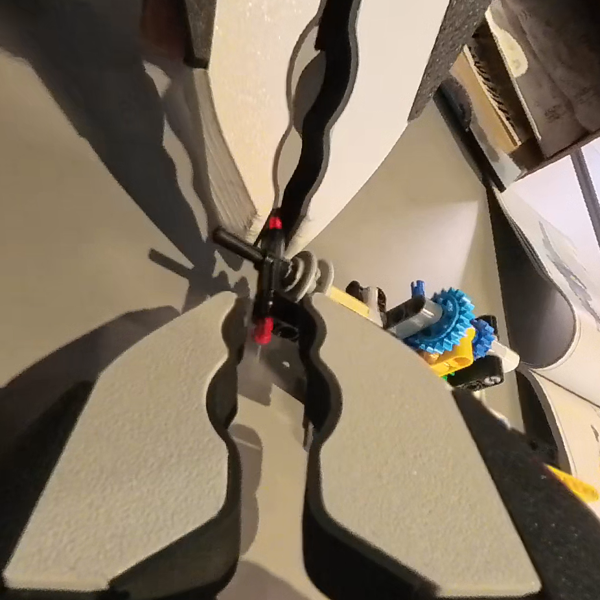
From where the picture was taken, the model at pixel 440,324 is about 6.6 in away.
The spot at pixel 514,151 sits 17.7 in from the camera.
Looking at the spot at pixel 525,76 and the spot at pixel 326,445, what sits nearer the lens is the spot at pixel 326,445.
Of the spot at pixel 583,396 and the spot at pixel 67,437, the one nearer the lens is the spot at pixel 67,437.
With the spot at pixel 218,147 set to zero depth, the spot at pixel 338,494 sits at -2.7 in.
